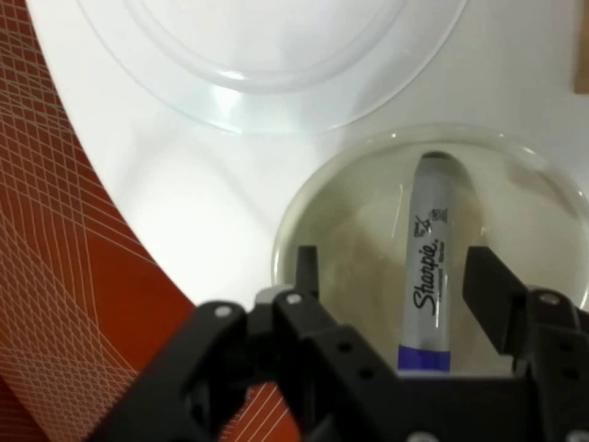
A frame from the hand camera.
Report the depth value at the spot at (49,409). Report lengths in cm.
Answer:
70.2 centimetres
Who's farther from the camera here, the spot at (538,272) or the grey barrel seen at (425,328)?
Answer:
the spot at (538,272)
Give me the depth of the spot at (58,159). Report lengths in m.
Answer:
0.531 metres
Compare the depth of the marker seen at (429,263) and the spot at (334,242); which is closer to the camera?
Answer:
the marker seen at (429,263)
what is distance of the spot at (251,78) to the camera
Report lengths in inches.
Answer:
8.4 inches
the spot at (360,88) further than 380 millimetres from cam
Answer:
no
